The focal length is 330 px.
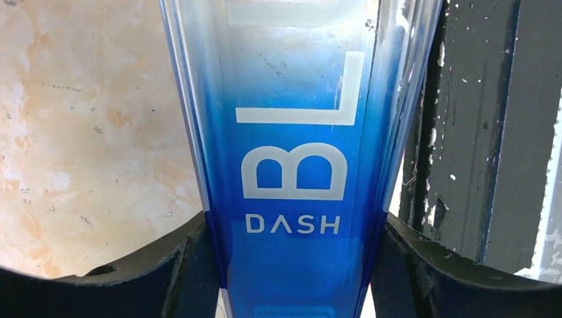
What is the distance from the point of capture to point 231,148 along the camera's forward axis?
83 mm

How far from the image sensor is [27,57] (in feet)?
0.667

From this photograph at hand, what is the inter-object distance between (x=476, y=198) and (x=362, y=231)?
219 millimetres

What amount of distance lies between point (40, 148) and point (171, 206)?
3.45 inches

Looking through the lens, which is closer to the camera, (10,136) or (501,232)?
(10,136)

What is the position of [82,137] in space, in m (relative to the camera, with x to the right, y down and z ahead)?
(-0.127, -0.014, 0.214)

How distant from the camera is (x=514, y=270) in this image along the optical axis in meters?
0.282

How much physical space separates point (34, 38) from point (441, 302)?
0.818 ft

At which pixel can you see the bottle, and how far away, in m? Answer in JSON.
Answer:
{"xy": [296, 136], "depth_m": 0.081}

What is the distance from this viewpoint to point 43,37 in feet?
0.666

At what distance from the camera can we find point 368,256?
4.25 inches

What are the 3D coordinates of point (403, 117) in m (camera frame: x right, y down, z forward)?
(0.031, -0.010, 0.081)

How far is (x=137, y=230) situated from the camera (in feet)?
0.749

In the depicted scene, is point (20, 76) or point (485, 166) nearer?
point (20, 76)

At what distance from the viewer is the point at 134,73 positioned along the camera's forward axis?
0.214 m

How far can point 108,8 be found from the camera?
0.207m

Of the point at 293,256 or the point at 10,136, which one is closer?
the point at 293,256

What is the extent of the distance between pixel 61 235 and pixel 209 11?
0.218 metres
